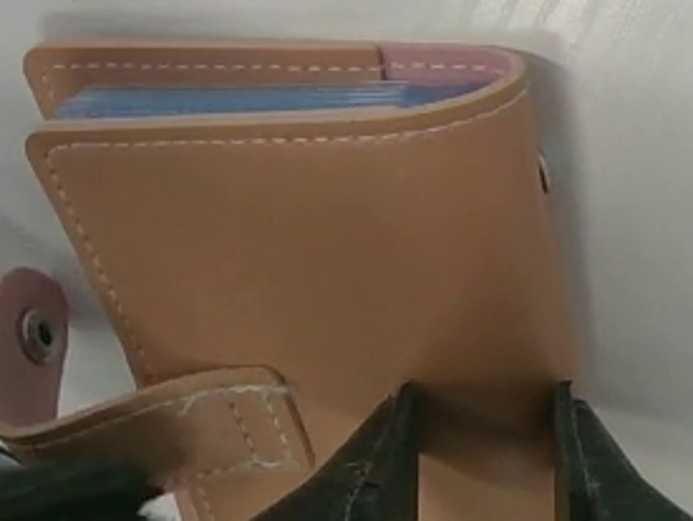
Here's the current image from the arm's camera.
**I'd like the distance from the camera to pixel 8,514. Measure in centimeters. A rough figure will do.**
Around 14 centimeters.

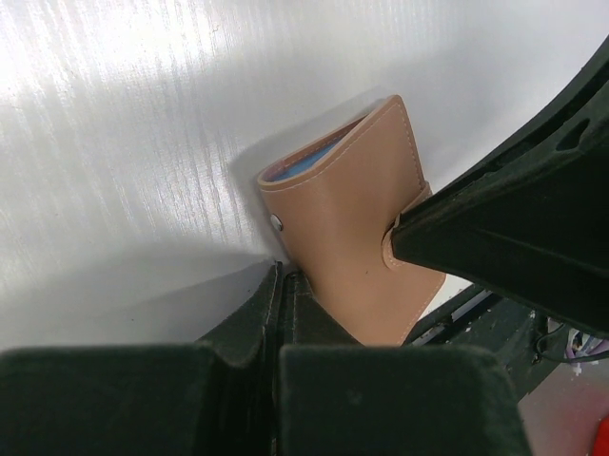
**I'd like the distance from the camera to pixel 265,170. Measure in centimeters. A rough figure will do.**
Around 13 centimeters.

